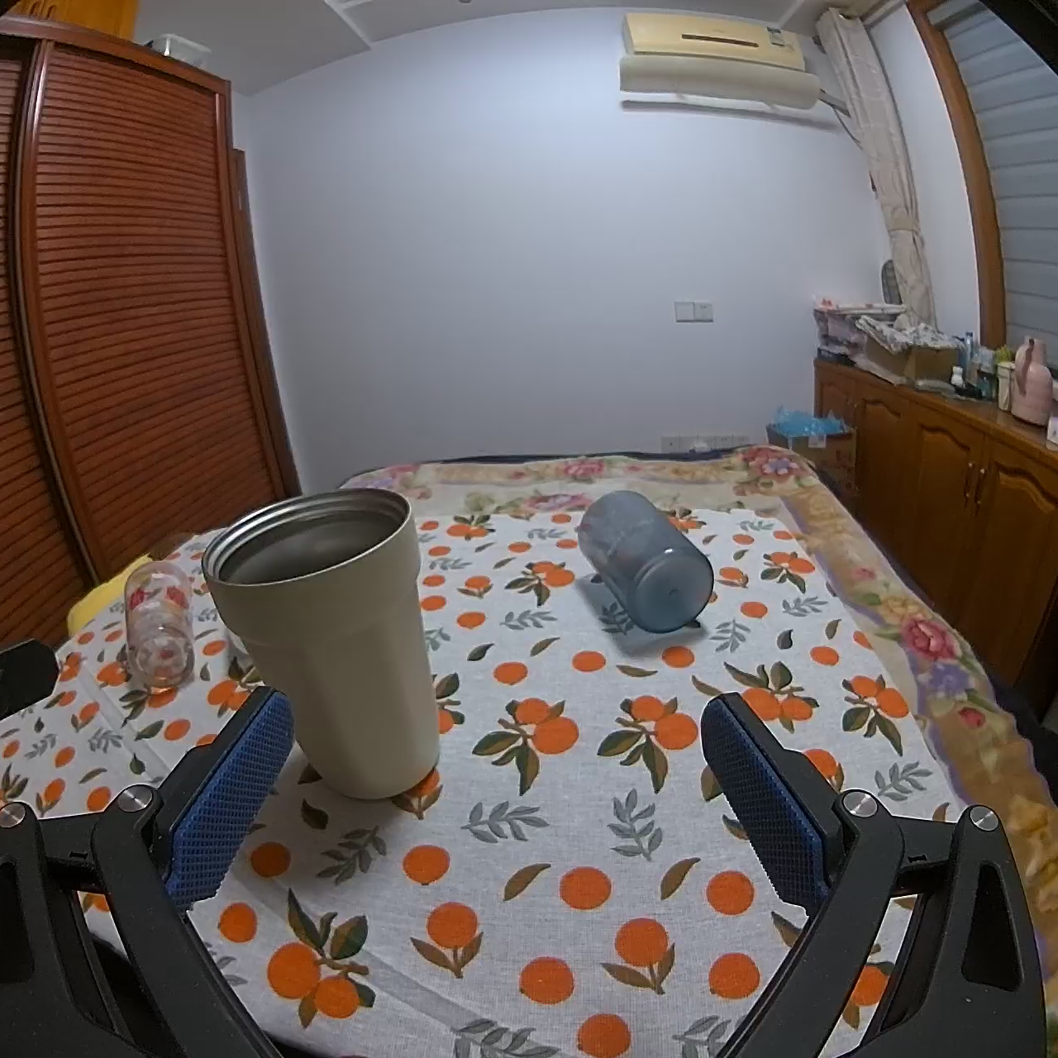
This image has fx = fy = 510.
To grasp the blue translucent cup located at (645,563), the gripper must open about 6.1 cm.
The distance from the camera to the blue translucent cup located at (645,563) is 29.9 cm.
